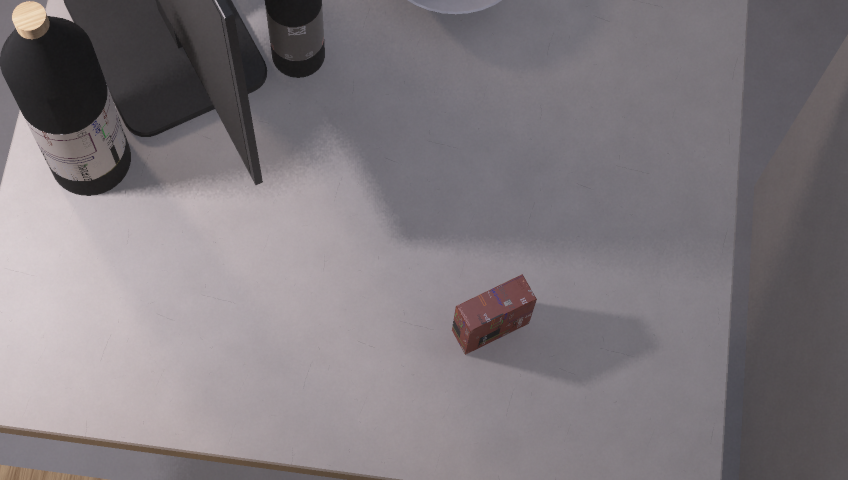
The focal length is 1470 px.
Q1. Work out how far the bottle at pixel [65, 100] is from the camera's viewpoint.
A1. 1.39 metres

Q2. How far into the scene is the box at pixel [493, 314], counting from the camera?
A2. 1.47 metres

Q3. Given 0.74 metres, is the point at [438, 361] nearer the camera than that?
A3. no

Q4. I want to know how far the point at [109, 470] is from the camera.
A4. 2.21 metres

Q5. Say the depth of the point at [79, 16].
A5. 1.66 metres

